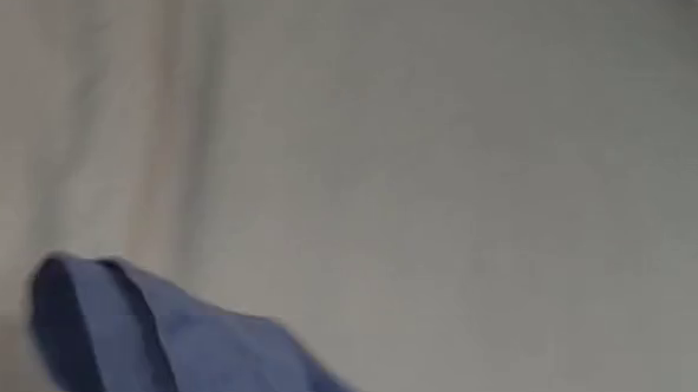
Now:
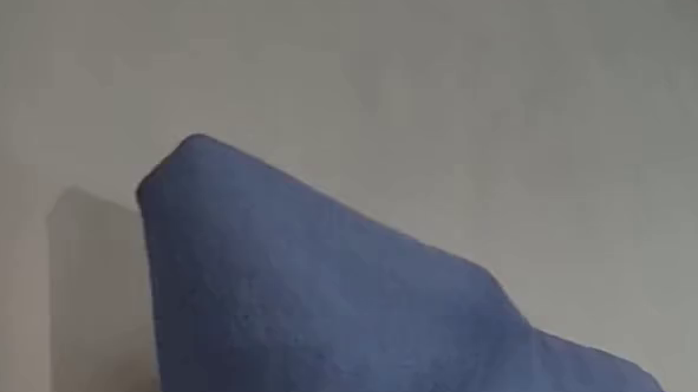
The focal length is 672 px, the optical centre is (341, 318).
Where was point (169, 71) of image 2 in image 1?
[325, 239]
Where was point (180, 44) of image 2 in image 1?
[331, 219]
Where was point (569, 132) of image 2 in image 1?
[637, 284]
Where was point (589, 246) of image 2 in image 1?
[656, 378]
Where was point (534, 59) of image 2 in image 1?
[604, 224]
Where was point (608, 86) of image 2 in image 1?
[672, 243]
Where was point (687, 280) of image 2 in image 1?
out of view
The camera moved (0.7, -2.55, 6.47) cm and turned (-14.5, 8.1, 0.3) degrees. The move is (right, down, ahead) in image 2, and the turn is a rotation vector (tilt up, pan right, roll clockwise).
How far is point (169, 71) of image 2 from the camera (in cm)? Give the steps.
Match in image 1: (325, 239)
Lens distortion: too large to triangulate
Depth: about 19.0 cm
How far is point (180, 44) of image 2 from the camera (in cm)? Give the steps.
Match in image 1: (331, 219)
Lens distortion: too large to triangulate
Depth: about 19.5 cm
